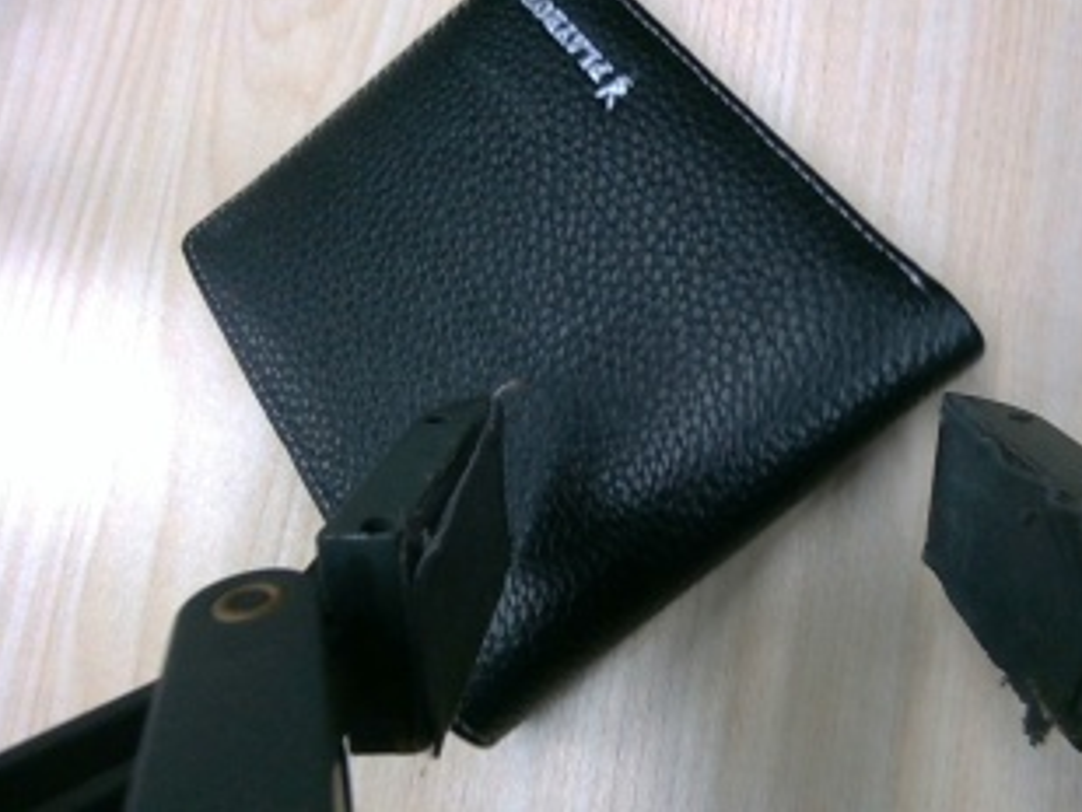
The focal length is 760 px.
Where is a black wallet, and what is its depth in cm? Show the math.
Location: (541, 225)
Edges: (321, 498), (771, 136)
Apparent size = √((771 − 321)² + (498 − 136)²) = 578 px
Real size ≈ 9.7 cm
Depth = focal length × real size ÷ apparent size = 760 × 9.7 ÷ 578 = 12.8 cm
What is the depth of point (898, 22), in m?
0.13
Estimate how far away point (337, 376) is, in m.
0.14
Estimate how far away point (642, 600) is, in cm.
11.9
